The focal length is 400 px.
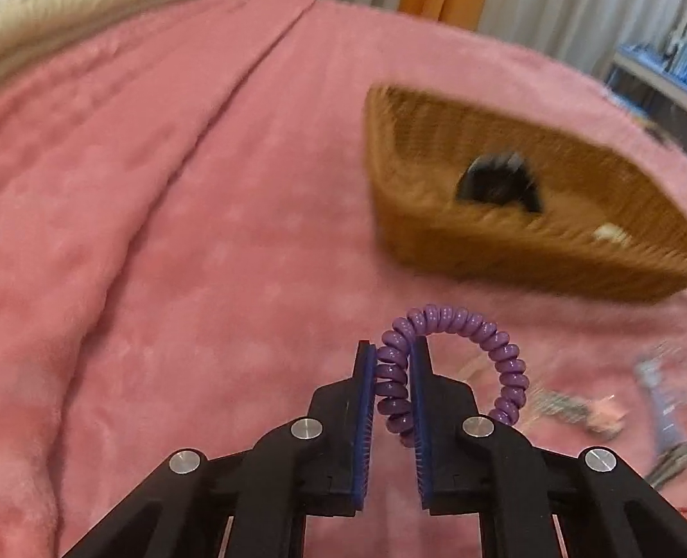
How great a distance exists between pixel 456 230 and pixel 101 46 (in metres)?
0.461

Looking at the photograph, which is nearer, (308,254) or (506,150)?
(308,254)

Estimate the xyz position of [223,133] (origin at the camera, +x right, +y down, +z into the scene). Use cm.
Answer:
(-10.3, -11.9, 30.5)

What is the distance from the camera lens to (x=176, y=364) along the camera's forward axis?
15.9cm

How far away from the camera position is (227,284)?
0.644 ft

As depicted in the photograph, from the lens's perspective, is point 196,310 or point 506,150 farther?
point 506,150

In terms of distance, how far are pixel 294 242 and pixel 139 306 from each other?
96 mm

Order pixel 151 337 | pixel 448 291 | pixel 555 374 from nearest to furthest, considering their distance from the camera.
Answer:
1. pixel 151 337
2. pixel 555 374
3. pixel 448 291

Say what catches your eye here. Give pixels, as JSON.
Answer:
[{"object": "purple spiral hair tie", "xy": [459, 321]}]

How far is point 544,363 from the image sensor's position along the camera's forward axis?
0.632 ft

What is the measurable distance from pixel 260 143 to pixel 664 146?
3.207 ft

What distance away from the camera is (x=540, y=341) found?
203mm

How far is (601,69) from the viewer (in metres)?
1.667

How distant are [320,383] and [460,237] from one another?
98 mm

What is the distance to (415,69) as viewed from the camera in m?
0.564

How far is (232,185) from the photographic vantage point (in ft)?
0.839

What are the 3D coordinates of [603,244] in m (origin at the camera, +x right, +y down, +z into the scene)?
(0.141, -0.017, 0.182)

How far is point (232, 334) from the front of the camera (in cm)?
17.6
